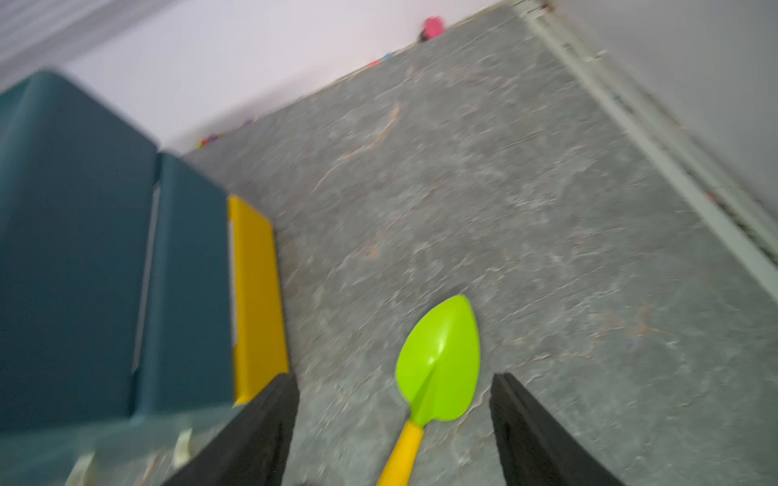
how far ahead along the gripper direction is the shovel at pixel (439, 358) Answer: The forward offset of the shovel from the gripper's fingertips along the tool axis is 11.9 centimeters.
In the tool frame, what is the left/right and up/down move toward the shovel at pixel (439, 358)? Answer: Aligning the claw with the shovel at pixel (439, 358) in the gripper frame takes 4.4 centimeters right and 12.1 centimeters down.
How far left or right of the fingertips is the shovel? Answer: Measured left/right from the fingertips, the shovel sits 4.4 centimeters right.
